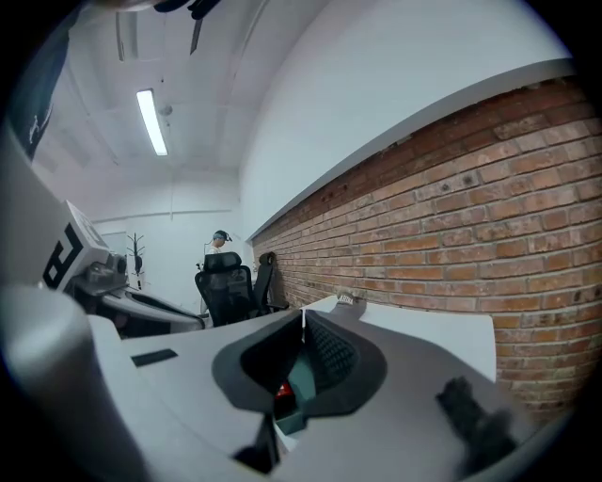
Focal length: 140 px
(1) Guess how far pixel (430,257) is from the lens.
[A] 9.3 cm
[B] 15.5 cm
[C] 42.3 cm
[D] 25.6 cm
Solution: C
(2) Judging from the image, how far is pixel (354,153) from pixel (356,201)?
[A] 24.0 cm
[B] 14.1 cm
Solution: A
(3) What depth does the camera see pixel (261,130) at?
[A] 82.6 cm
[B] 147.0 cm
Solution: B
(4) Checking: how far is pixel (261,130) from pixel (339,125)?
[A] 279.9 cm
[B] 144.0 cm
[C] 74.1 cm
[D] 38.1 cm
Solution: B
